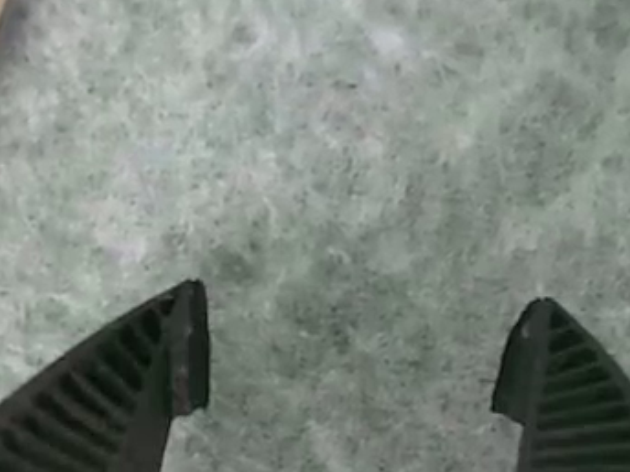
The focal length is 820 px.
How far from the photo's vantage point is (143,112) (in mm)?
122

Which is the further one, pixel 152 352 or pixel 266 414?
pixel 266 414

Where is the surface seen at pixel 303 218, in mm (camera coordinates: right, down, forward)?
(-2, -3, 130)

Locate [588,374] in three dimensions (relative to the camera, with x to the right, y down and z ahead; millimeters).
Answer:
(34, 17, 105)

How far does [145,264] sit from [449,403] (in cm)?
5.6

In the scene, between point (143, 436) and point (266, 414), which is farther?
point (266, 414)

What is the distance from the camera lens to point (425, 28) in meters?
0.127

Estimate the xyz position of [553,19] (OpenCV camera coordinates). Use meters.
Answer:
(0.038, -0.034, 0.131)

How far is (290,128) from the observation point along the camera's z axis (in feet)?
0.415

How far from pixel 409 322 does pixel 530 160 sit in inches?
1.29

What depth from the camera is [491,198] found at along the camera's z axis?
135 mm

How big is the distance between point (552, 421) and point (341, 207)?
48mm

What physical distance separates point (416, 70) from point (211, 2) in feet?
0.110

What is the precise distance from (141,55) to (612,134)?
0.077 meters

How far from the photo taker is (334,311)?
0.439 feet

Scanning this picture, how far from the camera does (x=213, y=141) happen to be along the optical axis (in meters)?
0.125

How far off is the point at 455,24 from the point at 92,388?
0.249 ft

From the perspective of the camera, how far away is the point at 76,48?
0.118 metres

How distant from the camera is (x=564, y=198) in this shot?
5.41 inches

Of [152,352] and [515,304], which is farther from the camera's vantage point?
[515,304]

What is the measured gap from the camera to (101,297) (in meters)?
0.127
